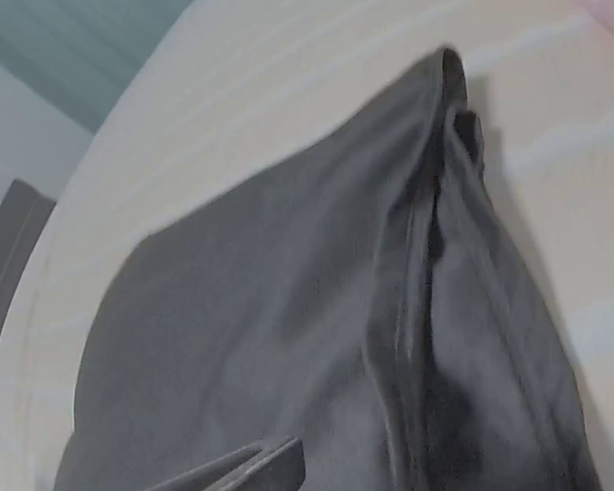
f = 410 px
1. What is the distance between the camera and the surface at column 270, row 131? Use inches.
Looks like 12.0 in.
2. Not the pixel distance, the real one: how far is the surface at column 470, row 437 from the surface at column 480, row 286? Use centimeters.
About 4.7 cm.
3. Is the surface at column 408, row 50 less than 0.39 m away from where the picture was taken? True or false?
true
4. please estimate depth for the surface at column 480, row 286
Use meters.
Approximately 0.121 m.
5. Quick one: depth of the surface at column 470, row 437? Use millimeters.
103 mm.
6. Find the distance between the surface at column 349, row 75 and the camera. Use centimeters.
26.8 cm from the camera.
